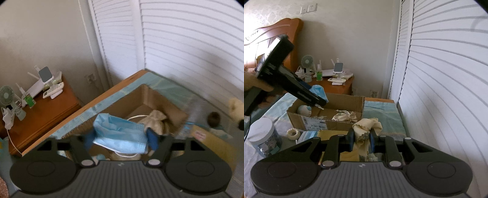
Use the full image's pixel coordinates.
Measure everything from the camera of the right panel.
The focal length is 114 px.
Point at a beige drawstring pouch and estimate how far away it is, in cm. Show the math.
Position in the image: (344, 117)
Edge pixels: (332, 117), (357, 117)
Span in the image = 357 - 332 = 25 px
Real span ≈ 7.4 cm
Distance from the camera = focal length · real span / span in the image = 114 · 7.4 / 25 = 33.7 cm
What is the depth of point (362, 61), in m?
0.95
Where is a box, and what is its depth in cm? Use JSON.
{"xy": [341, 99], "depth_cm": 39.9}
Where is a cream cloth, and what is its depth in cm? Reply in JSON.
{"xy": [366, 129], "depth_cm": 13.6}
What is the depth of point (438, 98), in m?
0.21
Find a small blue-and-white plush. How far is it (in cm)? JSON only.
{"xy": [304, 110], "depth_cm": 33.3}
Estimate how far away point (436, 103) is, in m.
0.22
